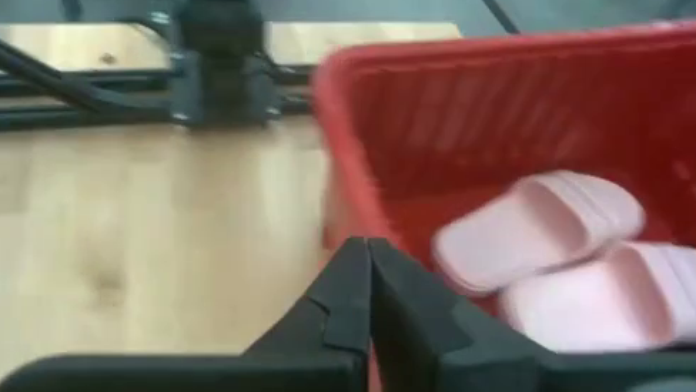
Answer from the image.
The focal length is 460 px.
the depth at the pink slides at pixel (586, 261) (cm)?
47.5

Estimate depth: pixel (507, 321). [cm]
43.2

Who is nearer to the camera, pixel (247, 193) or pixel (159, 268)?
pixel (159, 268)

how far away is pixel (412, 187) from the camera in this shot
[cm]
51.2

